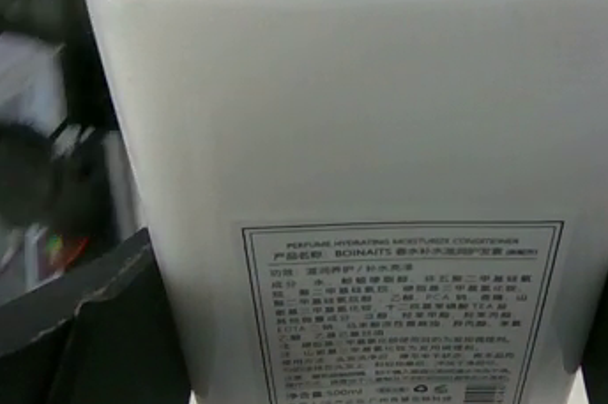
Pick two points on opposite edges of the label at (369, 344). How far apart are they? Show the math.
True span ≈ 4.2 cm
Edges: (263, 349), (535, 338)
Apparent span = √((535 - 263)² + (349 - 338)²) = 272 px
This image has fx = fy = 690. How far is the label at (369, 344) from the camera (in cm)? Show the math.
Depth = focal length · true span / apparent span = 690 · 4.2 / 272 = 10.7 cm
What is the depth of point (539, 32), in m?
0.079
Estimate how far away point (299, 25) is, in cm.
7.7
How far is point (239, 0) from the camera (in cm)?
7.5
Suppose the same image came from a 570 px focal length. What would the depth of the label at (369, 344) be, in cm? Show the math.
Depth = focal length · true span / apparent span = 570 · 4.2 / 272 = 8.8 cm
